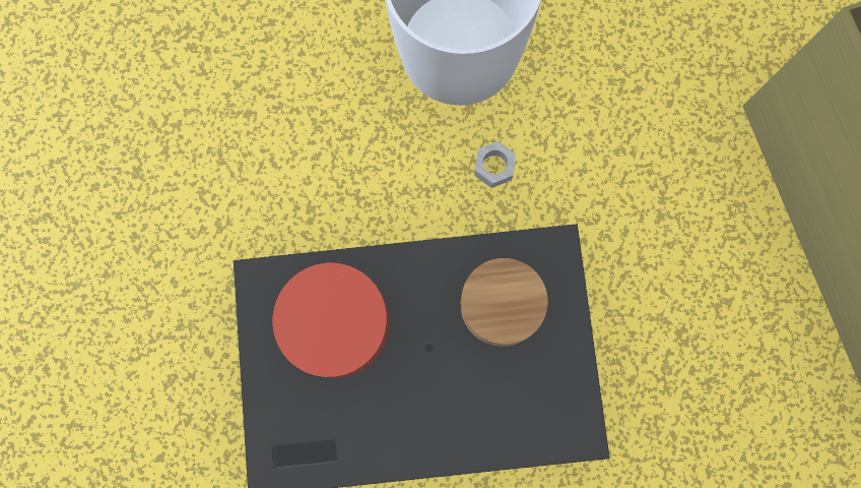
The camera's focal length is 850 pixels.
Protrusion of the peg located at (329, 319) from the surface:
2.1cm
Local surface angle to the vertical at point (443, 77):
3 deg
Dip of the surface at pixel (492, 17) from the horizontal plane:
0 deg
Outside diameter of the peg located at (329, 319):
5.1cm
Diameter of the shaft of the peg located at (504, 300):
3.9cm
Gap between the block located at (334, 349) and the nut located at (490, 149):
2.8cm
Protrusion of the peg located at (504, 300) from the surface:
1.7cm
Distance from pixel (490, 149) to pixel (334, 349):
13.0cm
